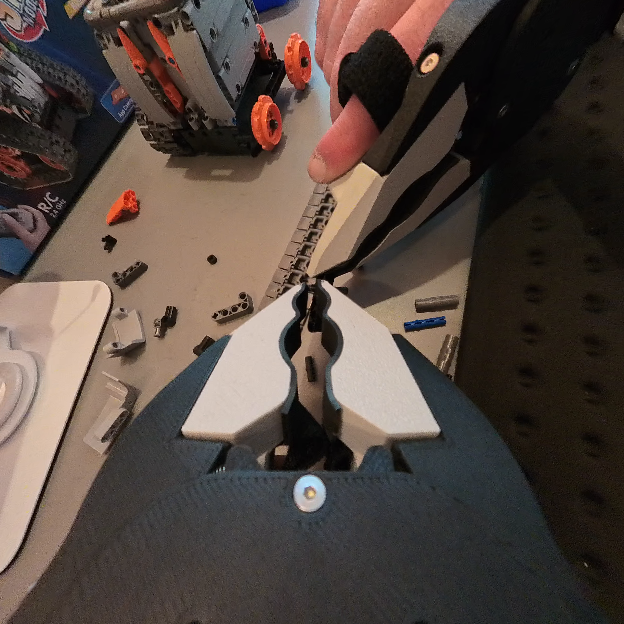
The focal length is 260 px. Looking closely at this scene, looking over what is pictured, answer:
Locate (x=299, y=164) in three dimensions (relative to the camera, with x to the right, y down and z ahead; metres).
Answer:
(-0.011, -0.133, 0.238)

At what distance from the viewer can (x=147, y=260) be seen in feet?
0.81

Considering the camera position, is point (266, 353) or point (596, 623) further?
point (266, 353)

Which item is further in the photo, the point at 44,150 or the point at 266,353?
the point at 44,150

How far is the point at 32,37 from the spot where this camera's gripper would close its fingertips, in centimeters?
38.2

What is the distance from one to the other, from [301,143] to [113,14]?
0.15 m

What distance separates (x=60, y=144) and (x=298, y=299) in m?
0.37

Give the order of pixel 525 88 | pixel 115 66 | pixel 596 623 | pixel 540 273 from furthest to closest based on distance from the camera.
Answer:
pixel 115 66 > pixel 540 273 > pixel 525 88 > pixel 596 623

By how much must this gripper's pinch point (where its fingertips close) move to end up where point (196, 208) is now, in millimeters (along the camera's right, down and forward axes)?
(-113, -85, 103)

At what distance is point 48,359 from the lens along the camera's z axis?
0.23 meters

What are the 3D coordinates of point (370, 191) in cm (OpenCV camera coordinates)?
(2.6, -5.3, 11.6)

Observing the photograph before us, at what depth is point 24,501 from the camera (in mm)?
190

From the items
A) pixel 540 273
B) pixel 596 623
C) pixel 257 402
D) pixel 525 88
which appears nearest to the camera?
pixel 596 623

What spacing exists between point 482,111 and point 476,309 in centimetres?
9.3

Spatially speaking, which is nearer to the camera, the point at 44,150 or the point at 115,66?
the point at 115,66

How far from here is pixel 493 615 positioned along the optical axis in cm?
3.7

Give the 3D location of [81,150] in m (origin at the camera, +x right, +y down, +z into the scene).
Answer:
(-0.268, -0.188, 0.305)

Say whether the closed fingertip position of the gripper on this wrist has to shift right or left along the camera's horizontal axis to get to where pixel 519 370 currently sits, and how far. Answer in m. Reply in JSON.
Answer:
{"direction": "right", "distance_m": 0.098}

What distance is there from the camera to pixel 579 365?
0.12 meters

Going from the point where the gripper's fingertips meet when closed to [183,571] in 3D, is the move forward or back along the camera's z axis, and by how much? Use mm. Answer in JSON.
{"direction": "back", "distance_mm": 111}

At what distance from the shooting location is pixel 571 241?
137 mm

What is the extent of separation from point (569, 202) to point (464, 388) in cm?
11.8

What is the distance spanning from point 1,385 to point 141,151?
27.8cm

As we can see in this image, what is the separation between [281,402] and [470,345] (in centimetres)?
11.7

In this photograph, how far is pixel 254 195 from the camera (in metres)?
0.24

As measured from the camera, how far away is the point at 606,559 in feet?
0.32

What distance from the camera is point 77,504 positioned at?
0.18 meters
